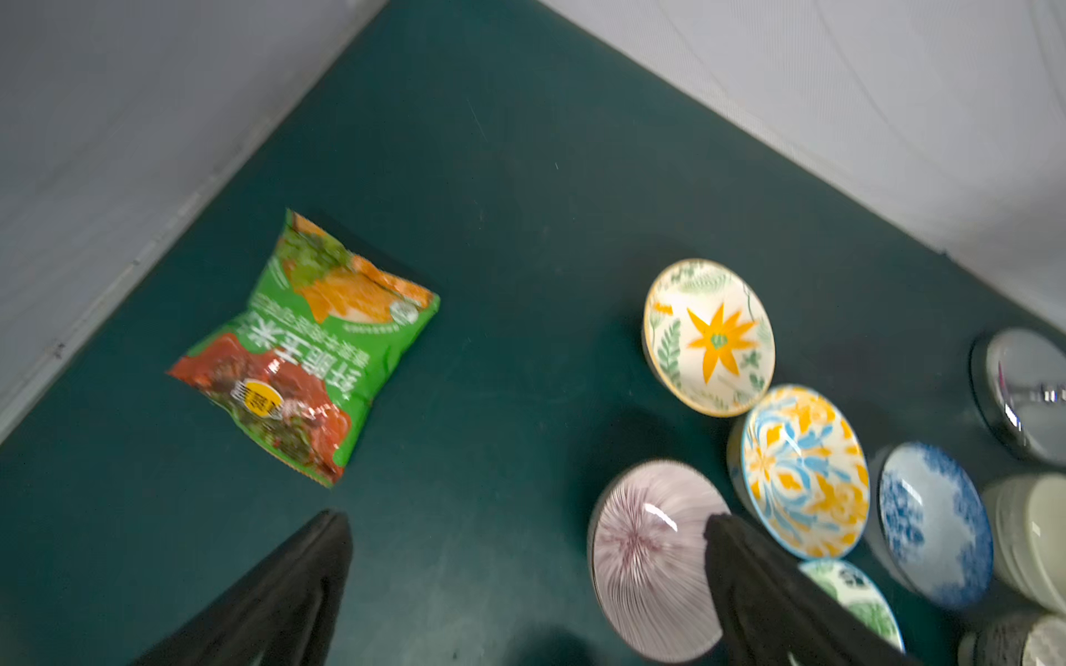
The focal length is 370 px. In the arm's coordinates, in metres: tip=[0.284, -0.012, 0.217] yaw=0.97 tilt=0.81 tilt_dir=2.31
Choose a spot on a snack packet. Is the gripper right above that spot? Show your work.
Snack packet: at (297, 364)
Where the gripper would land: (464, 479)
Error right in the picture ≈ -0.115 m
Error up in the picture ≈ 0.070 m
Picture right, in the arm's axes = (cos(yaw), sin(yaw)) = (cos(0.97), sin(0.97)) = (0.565, 0.825)
Picture up, in the arm's axes = (-sin(yaw), cos(yaw)) = (-0.825, 0.565)
Move = error right × picture right + error up × picture up = -0.115 × (0.565, 0.825) + 0.070 × (-0.825, 0.565) = (-0.123, -0.055) m
New position = tip + move = (0.284, -0.012) + (-0.123, -0.055) = (0.161, -0.067) m
Length of the move = √((-0.123)² + (-0.055)²) = 0.135 m
Lined up (within 0.02 m)? 0.135 ≥ 0.02, so no
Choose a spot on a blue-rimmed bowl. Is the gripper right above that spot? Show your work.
Blue-rimmed bowl: at (930, 509)
Where the gripper would land: (464, 479)
Error right in the picture ≈ 0.401 m
Error up in the picture ≈ -0.026 m
Picture right, in the arm's axes = (cos(yaw), sin(yaw)) = (cos(0.97), sin(0.97)) = (0.565, 0.825)
Picture up, in the arm's axes = (-sin(yaw), cos(yaw)) = (-0.825, 0.565)
Move = error right × picture right + error up × picture up = 0.401 × (0.565, 0.825) + (-0.026) × (-0.825, 0.565) = (0.248, 0.316) m
New position = tip + move = (0.284, -0.012) + (0.248, 0.316) = (0.532, 0.304) m
Length of the move = √(0.248² + 0.316²) = 0.402 m
Lined up (within 0.02 m)? 0.402 ≥ 0.02, so no
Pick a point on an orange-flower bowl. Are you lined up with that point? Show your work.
Orange-flower bowl: at (794, 454)
Where the gripper would land: (464, 479)
Error right in the picture ≈ 0.284 m
Error up in the picture ≈ 0.017 m
Picture right, in the arm's axes = (cos(yaw), sin(yaw)) = (cos(0.97), sin(0.97)) = (0.565, 0.825)
Picture up, in the arm's axes = (-sin(yaw), cos(yaw)) = (-0.825, 0.565)
Move = error right × picture right + error up × picture up = 0.284 × (0.565, 0.825) + 0.017 × (-0.825, 0.565) = (0.146, 0.244) m
New position = tip + move = (0.284, -0.012) + (0.146, 0.244) = (0.430, 0.232) m
Length of the move = √(0.146² + 0.244²) = 0.284 m
Lined up (within 0.02 m)? 0.284 ≥ 0.02, so no
